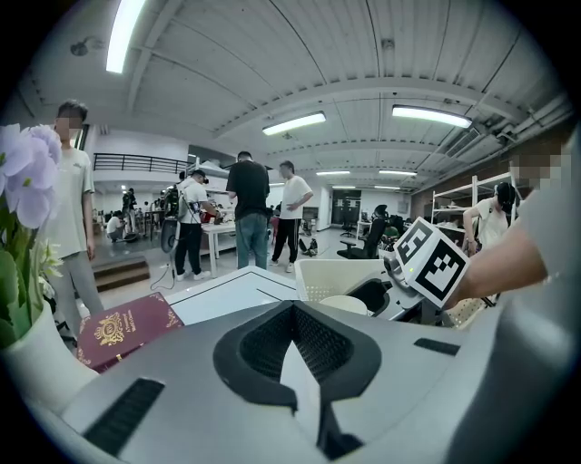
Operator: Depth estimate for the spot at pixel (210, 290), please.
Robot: about 0.4 meters
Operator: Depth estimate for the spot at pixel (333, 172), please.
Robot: about 4.5 meters
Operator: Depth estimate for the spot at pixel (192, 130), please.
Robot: about 2.2 meters
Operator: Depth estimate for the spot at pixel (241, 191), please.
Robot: about 1.3 meters
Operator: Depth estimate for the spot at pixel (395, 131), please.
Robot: about 2.0 meters
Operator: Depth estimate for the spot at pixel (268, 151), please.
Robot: about 3.9 meters
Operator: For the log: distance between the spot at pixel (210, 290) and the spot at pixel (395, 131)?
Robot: about 3.7 meters
